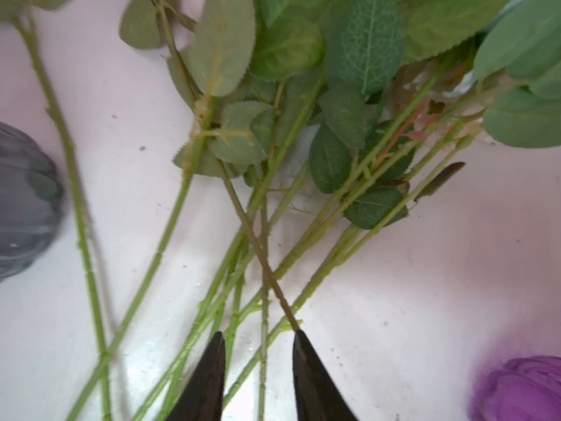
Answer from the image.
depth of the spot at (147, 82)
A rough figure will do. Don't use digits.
One hundred seventy millimetres
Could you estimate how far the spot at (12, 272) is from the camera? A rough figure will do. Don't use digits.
One hundred twenty-nine millimetres
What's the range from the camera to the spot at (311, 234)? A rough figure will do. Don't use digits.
One hundred fifty-two millimetres
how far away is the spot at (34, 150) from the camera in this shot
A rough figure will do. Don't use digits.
One hundred thirty-four millimetres
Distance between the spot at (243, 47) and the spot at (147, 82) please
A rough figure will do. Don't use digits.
Ninety-three millimetres
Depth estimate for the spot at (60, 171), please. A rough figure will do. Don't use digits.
One hundred fifty-five millimetres
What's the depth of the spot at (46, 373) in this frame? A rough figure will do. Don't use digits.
One hundred forty-four millimetres
